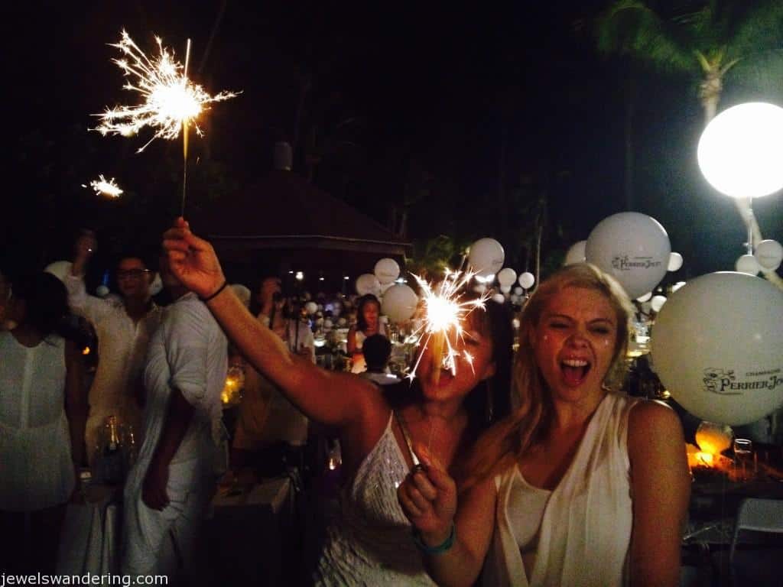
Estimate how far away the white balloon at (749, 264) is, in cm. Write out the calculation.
Edges: (735, 265), (759, 265)
Real size ≈ 33.1 cm
Apparent size = 759 - 735 = 24 px
Focal length ≈ 610 px
Distance = focal length * real size / apparent size = 610 * 33.1 / 24 = 841.3 cm
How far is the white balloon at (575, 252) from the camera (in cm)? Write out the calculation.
Edges: (585, 240), (564, 265)
Real size ≈ 40.2 cm
Apparent size = sqrt((585 - 564)^2 + (265 - 240)^2) = 33 px
Distance = focal length * real size / apparent size = 610 * 40.2 / 33 = 743.1 cm
